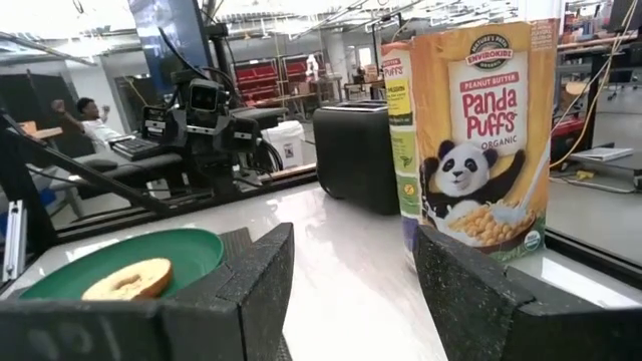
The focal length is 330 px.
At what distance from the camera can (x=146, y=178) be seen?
1065 millimetres

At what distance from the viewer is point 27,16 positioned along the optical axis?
3.985 meters

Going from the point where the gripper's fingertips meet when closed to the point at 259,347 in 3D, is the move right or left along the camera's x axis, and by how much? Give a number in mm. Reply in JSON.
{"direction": "left", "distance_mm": 26}

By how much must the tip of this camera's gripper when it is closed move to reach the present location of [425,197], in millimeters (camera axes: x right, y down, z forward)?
(92, -5, 224)

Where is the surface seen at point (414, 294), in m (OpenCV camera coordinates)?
(0.100, 0.124, 0.364)

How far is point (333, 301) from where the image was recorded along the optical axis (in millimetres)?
374

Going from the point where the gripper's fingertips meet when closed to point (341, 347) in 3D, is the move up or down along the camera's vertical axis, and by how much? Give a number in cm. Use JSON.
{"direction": "down", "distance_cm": 13.7}

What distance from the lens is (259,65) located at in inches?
185.77

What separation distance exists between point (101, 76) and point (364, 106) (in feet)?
16.013

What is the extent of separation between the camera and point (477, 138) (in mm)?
328

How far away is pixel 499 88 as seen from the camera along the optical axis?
1.051 feet

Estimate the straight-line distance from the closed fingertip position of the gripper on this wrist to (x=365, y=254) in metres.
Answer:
0.362

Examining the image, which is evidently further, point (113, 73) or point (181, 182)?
point (113, 73)

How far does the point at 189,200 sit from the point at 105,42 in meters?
4.802

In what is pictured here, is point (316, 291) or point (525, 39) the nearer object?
point (525, 39)

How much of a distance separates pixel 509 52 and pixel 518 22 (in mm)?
29

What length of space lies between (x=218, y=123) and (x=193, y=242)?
197mm

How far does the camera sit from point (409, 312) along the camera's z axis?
33.9cm

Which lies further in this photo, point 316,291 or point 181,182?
point 181,182

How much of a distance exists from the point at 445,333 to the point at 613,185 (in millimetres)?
3200

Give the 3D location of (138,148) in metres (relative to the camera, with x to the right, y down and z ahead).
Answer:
(-0.679, -0.127, 1.177)

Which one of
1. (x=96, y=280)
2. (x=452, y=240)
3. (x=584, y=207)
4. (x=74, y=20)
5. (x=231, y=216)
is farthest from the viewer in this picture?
(x=74, y=20)

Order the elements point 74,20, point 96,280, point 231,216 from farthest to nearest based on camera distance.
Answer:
point 74,20, point 231,216, point 96,280

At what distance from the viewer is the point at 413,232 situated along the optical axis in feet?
1.161

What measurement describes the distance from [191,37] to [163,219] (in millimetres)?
764

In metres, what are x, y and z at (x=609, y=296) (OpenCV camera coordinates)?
(0.278, 0.110, 0.315)

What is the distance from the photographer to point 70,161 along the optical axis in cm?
64.8
